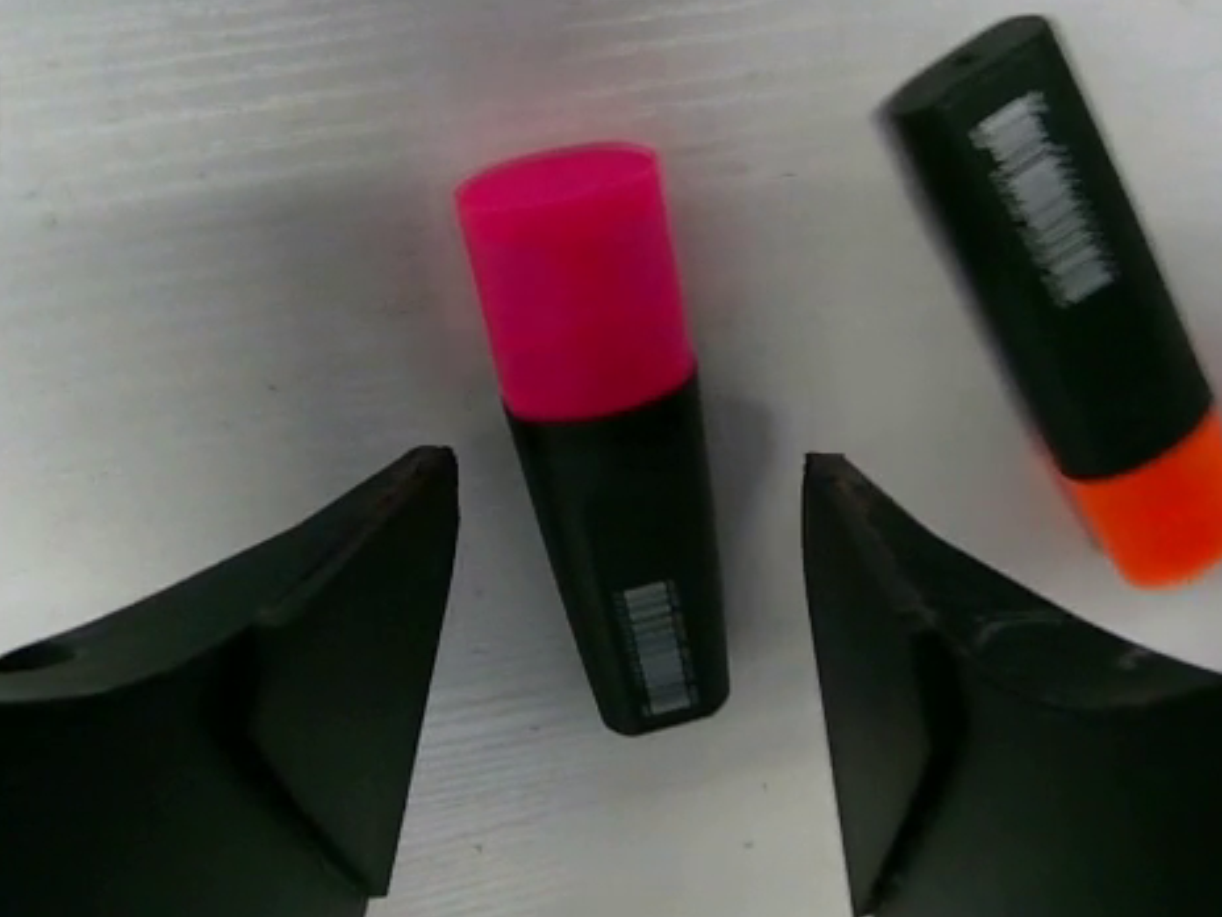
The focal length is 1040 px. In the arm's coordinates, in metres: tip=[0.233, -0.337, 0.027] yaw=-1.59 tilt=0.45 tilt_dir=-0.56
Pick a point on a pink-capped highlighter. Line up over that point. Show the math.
Pink-capped highlighter: at (567, 230)
Going straight down, the gripper lands at: (625, 474)
Error right in the picture ≈ -0.007 m
Error up in the picture ≈ 0.039 m
Picture right, in the arm's axes = (cos(yaw), sin(yaw)) = (cos(-1.59), sin(-1.59)) = (-0.019, -1.000)
Picture up, in the arm's axes = (-sin(yaw), cos(yaw)) = (1.000, -0.019)
Move = error right * picture right + error up * picture up = -0.007 * (-0.019, -1.000) + 0.039 * (1.000, -0.019) = (0.039, 0.006) m
New position = tip + move = (0.233, -0.337) + (0.039, 0.006) = (0.272, -0.331) m
Distance to move = sqrt(0.039^2 + 0.006^2) = 0.039 m
Already lined up (within 0.02 m)? 0.039 >= 0.02, so no
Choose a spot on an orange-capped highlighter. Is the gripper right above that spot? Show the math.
Orange-capped highlighter: at (994, 135)
Going straight down, the gripper lands at: (625, 474)
Error right in the picture ≈ 0.050 m
Error up in the picture ≈ 0.046 m
Picture right, in the arm's axes = (cos(yaw), sin(yaw)) = (cos(-1.59), sin(-1.59)) = (-0.019, -1.000)
Picture up, in the arm's axes = (-sin(yaw), cos(yaw)) = (1.000, -0.019)
Move = error right * picture right + error up * picture up = 0.050 * (-0.019, -1.000) + 0.046 * (1.000, -0.019) = (0.045, -0.051) m
New position = tip + move = (0.233, -0.337) + (0.045, -0.051) = (0.278, -0.388) m
Distance to move = sqrt(0.045^2 + (-0.051)^2) = 0.068 m
Lined up (within 0.02 m)? 0.068 >= 0.02, so no
